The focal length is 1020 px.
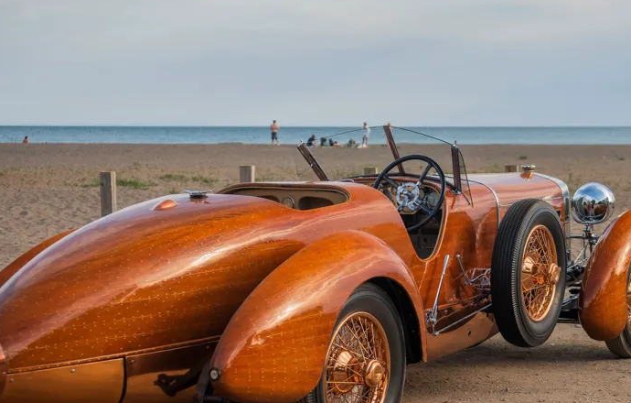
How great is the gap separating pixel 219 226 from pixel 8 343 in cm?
114

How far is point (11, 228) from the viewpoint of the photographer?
51.5ft

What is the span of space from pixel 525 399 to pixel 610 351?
152cm

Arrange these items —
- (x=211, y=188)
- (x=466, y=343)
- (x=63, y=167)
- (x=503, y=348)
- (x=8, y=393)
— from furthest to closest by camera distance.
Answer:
(x=63, y=167) > (x=211, y=188) > (x=503, y=348) > (x=466, y=343) > (x=8, y=393)

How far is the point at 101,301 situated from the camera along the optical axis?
4535 mm

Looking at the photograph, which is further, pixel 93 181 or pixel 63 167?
pixel 63 167

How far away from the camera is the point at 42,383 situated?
4.37 m

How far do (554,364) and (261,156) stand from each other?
30978mm

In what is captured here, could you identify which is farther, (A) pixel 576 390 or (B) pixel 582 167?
(B) pixel 582 167

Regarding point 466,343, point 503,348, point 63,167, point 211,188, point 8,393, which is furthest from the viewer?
point 63,167

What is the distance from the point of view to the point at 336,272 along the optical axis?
4836 mm

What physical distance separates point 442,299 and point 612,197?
2123 mm

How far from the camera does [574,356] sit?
7544mm

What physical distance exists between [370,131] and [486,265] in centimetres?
121

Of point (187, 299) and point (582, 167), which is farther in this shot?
point (582, 167)

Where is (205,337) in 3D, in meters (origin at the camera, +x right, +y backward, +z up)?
(-0.51, -4.81, -0.64)

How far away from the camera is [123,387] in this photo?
4559 mm

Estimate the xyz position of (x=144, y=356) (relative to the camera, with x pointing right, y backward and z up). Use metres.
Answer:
(-0.75, -4.60, -0.69)

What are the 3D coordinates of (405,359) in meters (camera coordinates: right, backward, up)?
(0.49, -5.46, -0.85)

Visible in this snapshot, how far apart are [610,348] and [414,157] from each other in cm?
215

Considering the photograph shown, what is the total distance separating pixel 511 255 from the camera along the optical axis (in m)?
6.20

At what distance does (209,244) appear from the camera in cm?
491

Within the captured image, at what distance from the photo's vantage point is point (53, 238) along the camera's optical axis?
5.75m
